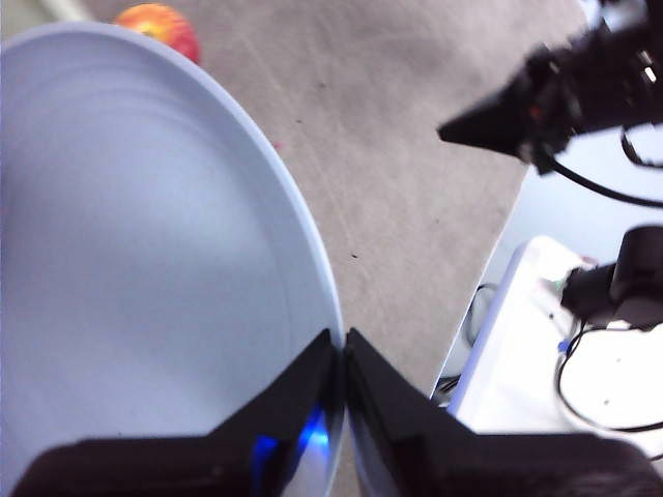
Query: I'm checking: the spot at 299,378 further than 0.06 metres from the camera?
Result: Yes
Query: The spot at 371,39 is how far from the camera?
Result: 0.535 metres
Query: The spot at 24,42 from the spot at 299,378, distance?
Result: 0.145 metres
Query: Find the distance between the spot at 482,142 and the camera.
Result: 0.359 metres
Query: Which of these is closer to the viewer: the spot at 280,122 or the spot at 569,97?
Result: The spot at 569,97
